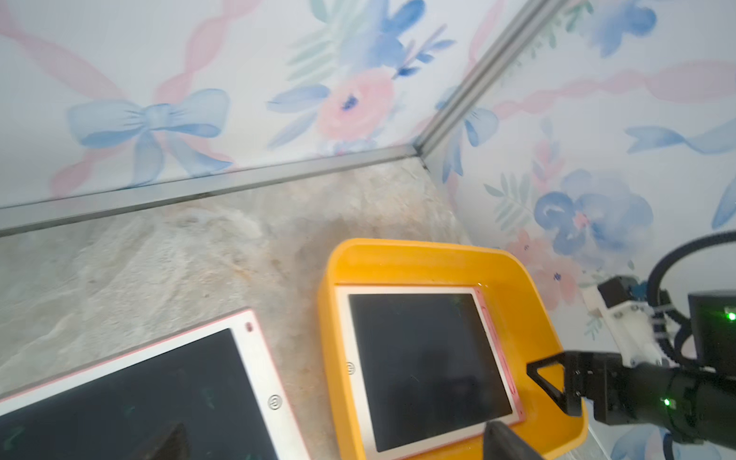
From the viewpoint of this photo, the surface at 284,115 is 405 mm away.
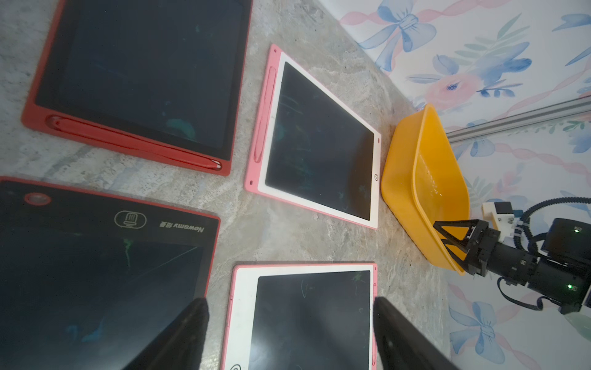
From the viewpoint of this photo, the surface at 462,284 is 668 mm away.
